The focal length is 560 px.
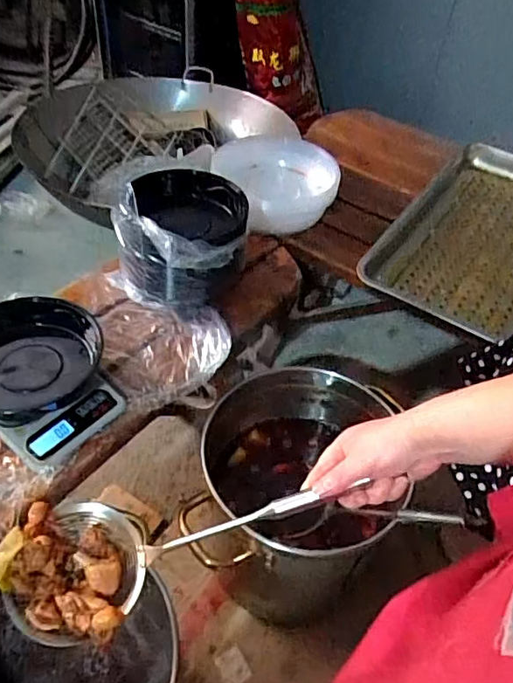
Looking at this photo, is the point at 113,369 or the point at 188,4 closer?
the point at 113,369

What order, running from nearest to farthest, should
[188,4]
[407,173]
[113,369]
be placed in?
[113,369]
[407,173]
[188,4]

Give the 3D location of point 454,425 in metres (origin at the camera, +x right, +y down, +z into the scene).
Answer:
(0.179, 0.076, 0.503)

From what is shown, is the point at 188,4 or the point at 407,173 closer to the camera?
the point at 407,173

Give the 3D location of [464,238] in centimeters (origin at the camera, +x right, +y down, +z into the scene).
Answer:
(43.0, -21.4, 115.3)

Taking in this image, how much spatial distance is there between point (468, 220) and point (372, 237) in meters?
0.232

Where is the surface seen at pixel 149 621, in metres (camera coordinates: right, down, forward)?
(-0.156, 0.410, 0.820)

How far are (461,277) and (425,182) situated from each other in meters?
0.367

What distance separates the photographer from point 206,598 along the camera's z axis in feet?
3.354

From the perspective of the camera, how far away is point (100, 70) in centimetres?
238.5

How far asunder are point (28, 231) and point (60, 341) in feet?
3.332

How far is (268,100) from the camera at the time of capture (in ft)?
6.431

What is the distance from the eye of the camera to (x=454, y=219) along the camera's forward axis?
46.99 inches

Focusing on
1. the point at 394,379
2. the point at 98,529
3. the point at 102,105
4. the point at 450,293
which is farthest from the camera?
the point at 102,105

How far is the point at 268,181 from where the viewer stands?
1.222 metres

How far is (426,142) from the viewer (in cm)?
138.4

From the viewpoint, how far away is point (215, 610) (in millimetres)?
1006

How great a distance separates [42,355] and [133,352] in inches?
5.21

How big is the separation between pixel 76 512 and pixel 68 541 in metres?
0.031

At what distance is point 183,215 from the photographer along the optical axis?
0.980 metres

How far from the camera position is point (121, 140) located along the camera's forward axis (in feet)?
5.637

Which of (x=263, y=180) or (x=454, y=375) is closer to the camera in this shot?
(x=263, y=180)

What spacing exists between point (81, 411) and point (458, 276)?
73.6 centimetres
